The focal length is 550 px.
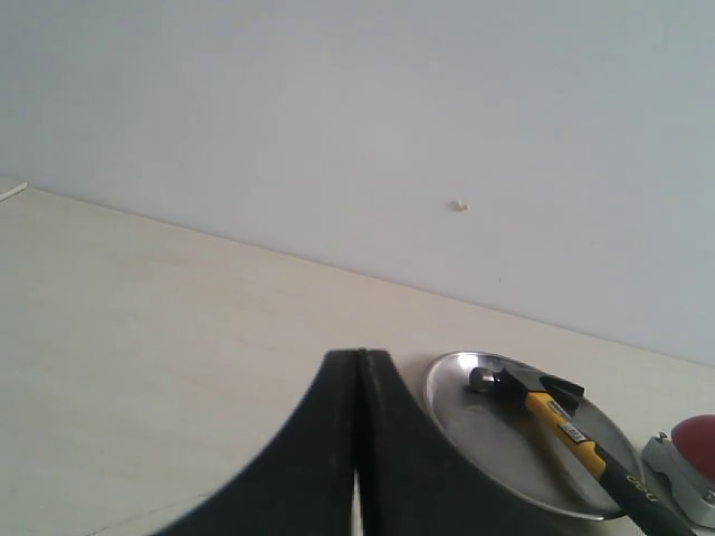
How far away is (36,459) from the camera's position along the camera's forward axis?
34.1 cm

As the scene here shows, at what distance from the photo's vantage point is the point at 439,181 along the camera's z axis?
2.165 ft

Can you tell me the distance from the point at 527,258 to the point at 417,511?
0.678 metres

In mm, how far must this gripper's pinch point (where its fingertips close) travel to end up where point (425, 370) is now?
451

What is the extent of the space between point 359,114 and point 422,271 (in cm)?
22.3

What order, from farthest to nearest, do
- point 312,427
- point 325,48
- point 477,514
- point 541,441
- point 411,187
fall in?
point 411,187
point 325,48
point 541,441
point 312,427
point 477,514

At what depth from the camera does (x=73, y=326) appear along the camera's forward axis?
1.521 feet

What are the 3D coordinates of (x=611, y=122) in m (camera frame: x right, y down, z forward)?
(0.289, -0.137, 0.626)

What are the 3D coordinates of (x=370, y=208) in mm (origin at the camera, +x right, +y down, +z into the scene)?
(18, -43, 677)

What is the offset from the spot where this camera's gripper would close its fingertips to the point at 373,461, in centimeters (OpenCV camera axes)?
(0.1, -0.1, -4.1)

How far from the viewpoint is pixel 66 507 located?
318 millimetres

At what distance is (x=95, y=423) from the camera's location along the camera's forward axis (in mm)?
379

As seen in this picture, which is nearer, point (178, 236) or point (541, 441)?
point (541, 441)

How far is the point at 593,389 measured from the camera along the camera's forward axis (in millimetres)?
618

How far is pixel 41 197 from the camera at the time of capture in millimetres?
667

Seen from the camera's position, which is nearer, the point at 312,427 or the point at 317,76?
the point at 312,427

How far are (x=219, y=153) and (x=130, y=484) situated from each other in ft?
1.296

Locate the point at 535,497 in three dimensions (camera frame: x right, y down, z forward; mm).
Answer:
(139, 195, 427)

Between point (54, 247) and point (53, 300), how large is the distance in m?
0.104

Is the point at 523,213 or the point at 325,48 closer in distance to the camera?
the point at 325,48

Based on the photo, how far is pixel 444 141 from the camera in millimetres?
637

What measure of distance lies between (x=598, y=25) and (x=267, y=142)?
0.376 metres

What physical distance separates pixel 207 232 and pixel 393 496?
0.656 metres

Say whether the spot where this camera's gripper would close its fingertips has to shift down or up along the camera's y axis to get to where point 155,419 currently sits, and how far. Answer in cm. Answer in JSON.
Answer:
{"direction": "down", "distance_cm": 9.4}

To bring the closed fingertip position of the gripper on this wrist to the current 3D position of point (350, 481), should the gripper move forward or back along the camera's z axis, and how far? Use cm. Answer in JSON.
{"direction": "back", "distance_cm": 4.7}

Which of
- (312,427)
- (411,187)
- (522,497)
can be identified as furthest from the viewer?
(411,187)

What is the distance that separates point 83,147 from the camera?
64.6cm
